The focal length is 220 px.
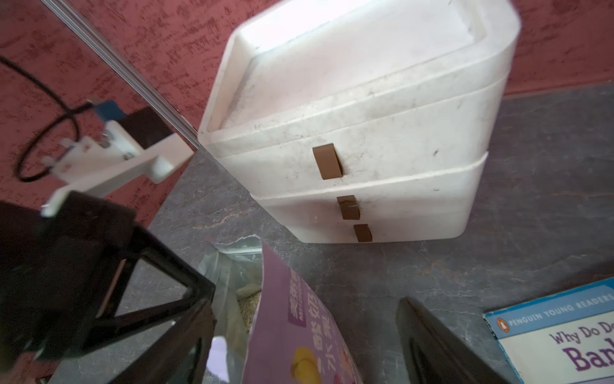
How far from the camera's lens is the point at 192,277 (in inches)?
6.41

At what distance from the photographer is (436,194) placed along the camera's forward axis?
0.228 m

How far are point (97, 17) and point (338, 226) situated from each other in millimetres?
768

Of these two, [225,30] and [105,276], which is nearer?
[105,276]

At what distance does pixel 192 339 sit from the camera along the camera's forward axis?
0.078 meters

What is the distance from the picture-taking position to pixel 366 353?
0.278 meters

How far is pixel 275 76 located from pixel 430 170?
7.66 inches

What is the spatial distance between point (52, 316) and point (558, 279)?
16.76 inches

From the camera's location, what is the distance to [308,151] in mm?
204

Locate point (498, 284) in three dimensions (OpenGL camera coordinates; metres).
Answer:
(0.235, -0.108, -0.259)

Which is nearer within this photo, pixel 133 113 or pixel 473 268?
pixel 133 113

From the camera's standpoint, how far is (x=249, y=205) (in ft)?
1.711

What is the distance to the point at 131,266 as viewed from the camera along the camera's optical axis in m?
0.130

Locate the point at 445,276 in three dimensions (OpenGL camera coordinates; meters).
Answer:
(0.189, -0.109, -0.285)

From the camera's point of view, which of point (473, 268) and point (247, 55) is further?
point (247, 55)

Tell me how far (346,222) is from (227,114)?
203 millimetres

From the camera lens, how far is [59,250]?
93 millimetres

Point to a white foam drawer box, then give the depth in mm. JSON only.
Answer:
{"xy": [366, 132], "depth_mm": 177}
